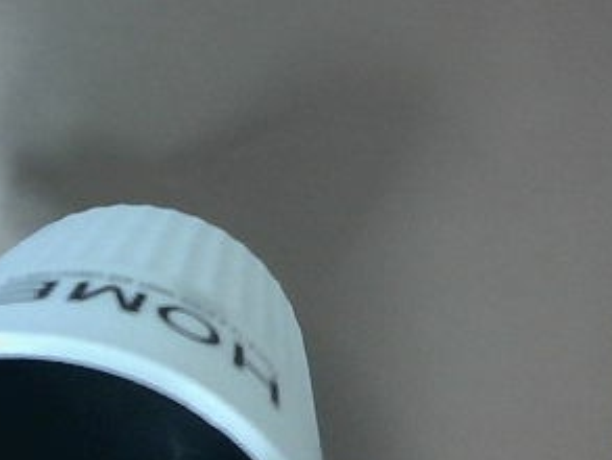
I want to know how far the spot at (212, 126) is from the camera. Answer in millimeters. approx. 258 mm
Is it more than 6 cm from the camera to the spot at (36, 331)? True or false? true
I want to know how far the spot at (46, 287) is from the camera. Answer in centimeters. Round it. approx. 14 cm
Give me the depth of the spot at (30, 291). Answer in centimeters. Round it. approx. 14 cm
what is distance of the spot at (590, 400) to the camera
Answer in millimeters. approx. 282 mm
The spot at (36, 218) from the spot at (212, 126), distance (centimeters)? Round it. approx. 5 cm
